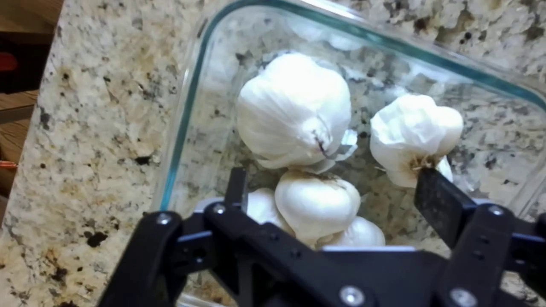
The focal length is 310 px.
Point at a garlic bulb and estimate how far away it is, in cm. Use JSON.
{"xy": [416, 126], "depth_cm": 15.6}
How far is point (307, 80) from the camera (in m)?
0.156
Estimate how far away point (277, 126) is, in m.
0.155
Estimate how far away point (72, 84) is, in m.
0.196
